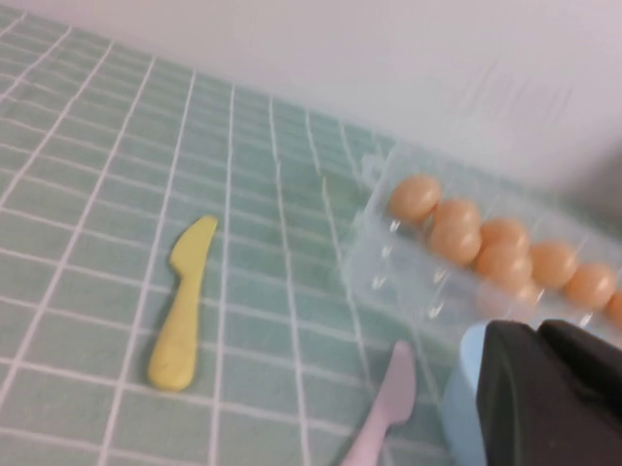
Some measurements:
Of the spot at pixel (53, 366) and the box @ (389, 262), which lies nearer to the camera? Answer: spot at pixel (53, 366)
Of the spot at pixel (224, 136) and the spot at pixel (438, 61), which lies nearer to the camera? Answer: spot at pixel (224, 136)
Of the spot at pixel (259, 33) and the spot at pixel (241, 150), which lies nearer to the camera? Answer: spot at pixel (241, 150)
Of the spot at pixel (527, 64) and the spot at pixel (10, 206), which lies nearer to the camera? Answer: spot at pixel (10, 206)
